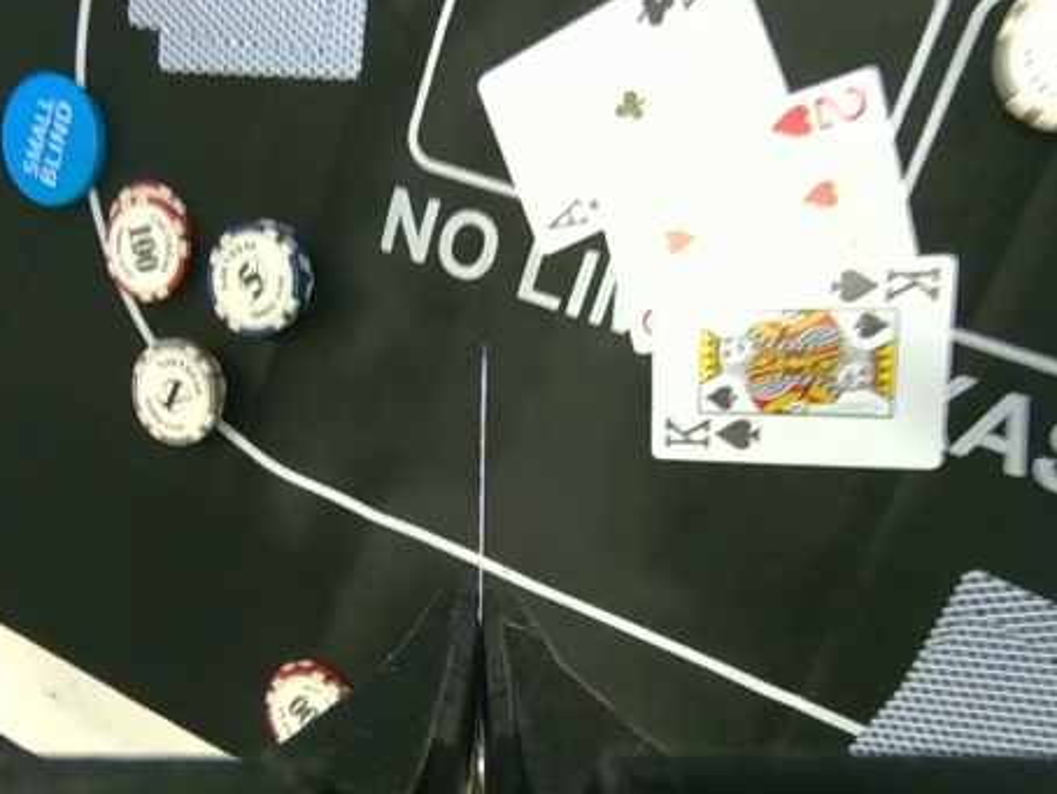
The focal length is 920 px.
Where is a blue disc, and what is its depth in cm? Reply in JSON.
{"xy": [50, 124], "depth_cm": 36.2}
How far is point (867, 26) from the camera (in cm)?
26.0
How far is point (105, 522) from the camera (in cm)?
39.5
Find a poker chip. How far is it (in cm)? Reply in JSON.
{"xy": [261, 285], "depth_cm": 33.1}
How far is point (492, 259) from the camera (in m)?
0.31
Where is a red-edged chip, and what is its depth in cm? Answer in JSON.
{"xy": [308, 688], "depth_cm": 36.3}
